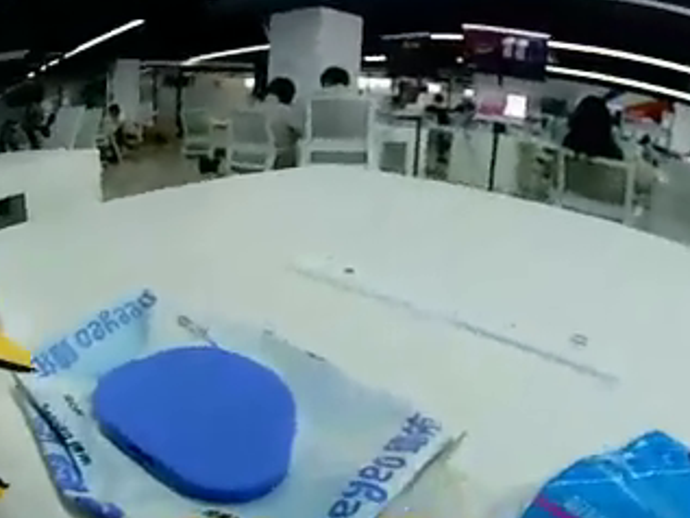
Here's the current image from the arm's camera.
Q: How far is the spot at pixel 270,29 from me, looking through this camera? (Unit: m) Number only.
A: 4.92
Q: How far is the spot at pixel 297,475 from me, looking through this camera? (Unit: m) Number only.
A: 0.16
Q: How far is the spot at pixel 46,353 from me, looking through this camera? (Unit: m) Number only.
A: 0.21
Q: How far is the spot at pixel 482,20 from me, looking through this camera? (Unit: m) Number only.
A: 4.63
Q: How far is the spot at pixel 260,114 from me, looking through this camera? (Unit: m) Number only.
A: 3.46
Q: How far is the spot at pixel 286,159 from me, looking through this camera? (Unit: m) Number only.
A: 3.42
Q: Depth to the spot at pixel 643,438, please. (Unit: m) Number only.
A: 0.12
